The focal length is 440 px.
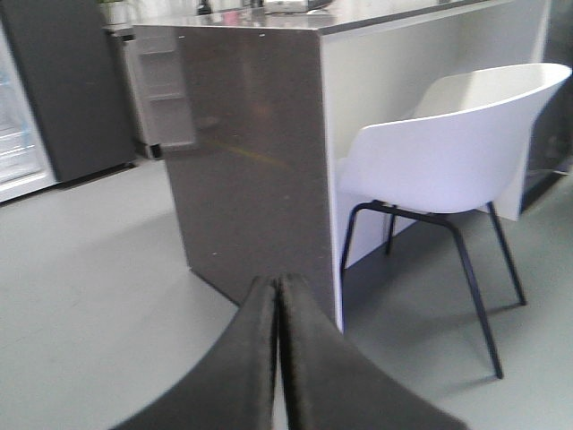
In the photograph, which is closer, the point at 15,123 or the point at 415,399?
the point at 415,399

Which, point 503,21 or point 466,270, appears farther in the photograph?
point 503,21

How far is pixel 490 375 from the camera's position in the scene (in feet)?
3.99

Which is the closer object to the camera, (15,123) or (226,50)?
(226,50)

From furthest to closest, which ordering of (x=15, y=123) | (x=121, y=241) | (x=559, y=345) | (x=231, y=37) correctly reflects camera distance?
(x=15, y=123), (x=121, y=241), (x=559, y=345), (x=231, y=37)

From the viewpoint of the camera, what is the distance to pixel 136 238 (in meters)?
2.04

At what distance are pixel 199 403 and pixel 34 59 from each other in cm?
273.2

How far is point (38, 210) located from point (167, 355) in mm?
1491

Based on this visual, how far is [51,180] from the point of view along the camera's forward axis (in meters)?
2.67

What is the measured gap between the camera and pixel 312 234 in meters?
1.09

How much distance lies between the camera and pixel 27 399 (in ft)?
4.19

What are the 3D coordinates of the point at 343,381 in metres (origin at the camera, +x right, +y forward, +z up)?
(0.010, 0.069, -0.029)

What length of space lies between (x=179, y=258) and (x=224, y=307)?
1.306 feet

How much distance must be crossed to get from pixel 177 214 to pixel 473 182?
1045mm

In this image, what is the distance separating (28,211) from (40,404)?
1458 millimetres

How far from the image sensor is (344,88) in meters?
1.28

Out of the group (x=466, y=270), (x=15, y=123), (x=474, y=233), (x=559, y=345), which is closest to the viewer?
(x=466, y=270)

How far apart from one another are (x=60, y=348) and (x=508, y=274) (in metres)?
1.54

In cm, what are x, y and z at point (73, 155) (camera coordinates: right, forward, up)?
(-119.6, 264.0, 24.0)

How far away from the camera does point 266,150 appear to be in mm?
1105

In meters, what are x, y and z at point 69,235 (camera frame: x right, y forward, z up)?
(-0.994, 2.148, -0.189)

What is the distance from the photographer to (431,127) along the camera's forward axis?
95.5 centimetres

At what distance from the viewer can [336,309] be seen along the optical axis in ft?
3.77
